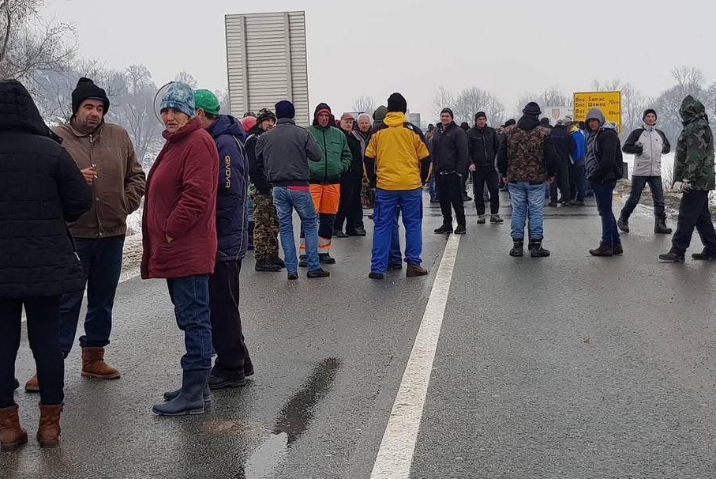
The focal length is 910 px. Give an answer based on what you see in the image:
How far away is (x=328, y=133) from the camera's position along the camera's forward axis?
11.9 meters

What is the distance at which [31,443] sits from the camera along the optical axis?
4.78 m

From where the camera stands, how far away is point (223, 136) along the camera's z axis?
595cm

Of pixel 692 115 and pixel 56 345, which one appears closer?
pixel 56 345

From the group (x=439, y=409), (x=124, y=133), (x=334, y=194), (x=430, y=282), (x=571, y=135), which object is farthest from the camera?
(x=571, y=135)

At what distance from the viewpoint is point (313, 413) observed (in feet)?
17.0

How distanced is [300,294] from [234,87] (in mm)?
12760

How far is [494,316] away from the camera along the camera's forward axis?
26.2 feet

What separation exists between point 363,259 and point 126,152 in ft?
20.9

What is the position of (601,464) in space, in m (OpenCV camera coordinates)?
(1.13, 1.04, 4.27)

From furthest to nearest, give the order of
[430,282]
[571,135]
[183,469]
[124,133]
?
[571,135]
[430,282]
[124,133]
[183,469]

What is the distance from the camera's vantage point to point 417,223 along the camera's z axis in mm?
10548

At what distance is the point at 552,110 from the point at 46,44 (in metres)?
32.3

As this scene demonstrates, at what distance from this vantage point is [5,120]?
4530mm

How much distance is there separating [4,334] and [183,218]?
3.77 ft

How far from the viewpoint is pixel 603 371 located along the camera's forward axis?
603 cm

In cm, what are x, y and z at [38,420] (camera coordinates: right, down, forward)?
(-185, 105, 519)

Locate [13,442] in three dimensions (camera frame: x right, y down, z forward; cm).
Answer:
(-180, 105, 467)

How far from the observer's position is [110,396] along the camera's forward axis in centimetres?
568

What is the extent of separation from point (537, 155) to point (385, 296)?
4026 millimetres

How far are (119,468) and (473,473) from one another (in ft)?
5.50

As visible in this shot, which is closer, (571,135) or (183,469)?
(183,469)

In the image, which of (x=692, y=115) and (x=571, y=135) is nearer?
(x=692, y=115)
